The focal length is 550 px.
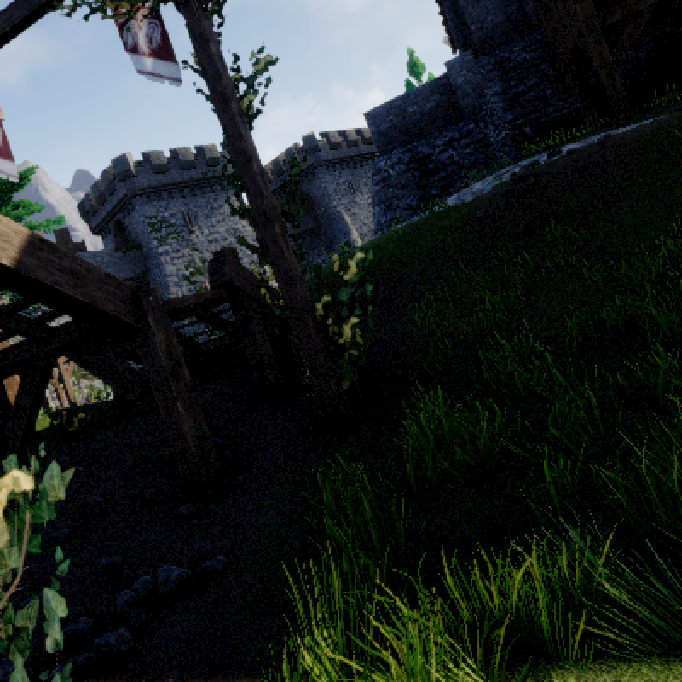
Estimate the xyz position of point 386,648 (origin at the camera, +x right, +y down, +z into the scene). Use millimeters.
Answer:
(209, 1578, 3118)

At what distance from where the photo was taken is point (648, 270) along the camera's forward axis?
7980 mm

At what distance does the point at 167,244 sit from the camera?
4128 cm

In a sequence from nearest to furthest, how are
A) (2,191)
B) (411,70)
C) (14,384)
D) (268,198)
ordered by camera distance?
1. (268,198)
2. (14,384)
3. (2,191)
4. (411,70)

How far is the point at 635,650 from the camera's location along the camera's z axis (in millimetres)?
2636

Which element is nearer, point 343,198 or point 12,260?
point 12,260

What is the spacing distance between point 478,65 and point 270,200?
50.8 feet

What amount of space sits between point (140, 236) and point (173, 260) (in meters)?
3.36

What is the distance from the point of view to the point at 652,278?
757 cm

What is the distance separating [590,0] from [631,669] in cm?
1439

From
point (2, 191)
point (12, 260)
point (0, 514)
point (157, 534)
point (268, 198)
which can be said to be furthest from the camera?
point (2, 191)

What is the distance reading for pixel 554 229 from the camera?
10.1 m

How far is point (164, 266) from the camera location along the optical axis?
134 ft

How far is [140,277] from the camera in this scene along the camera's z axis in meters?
41.1

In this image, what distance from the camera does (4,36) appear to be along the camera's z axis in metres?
7.81

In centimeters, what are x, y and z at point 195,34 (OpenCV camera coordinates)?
(-200, -422, 684)

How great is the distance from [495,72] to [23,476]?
20819 mm

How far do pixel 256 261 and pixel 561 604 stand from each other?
4527 centimetres

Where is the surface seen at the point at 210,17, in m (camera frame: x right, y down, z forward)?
(-1.86, -4.64, 7.13)

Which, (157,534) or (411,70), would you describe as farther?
(411,70)

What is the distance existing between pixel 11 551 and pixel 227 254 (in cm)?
702

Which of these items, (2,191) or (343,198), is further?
(343,198)

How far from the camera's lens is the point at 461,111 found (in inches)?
772
